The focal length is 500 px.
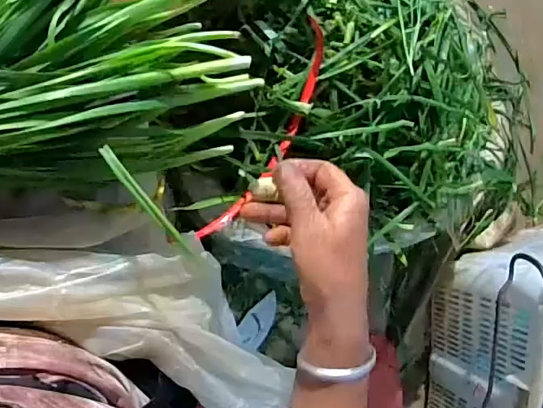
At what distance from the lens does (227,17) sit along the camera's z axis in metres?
0.575

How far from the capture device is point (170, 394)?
0.398 metres

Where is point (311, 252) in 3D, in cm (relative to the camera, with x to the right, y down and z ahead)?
(2.9, 3.3, 34.4)

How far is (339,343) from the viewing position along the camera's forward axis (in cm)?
34.9

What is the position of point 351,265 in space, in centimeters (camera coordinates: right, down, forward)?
(5.8, 4.1, 34.4)

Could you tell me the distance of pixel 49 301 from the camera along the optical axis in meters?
0.321

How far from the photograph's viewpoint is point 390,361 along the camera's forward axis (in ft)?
2.938

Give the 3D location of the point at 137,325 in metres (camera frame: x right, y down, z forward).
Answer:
(-0.098, 0.093, 0.364)

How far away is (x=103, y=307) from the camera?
1.134 ft

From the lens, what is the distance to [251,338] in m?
0.836

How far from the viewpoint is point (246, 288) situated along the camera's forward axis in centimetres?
82.8

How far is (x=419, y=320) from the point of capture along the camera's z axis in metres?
0.940
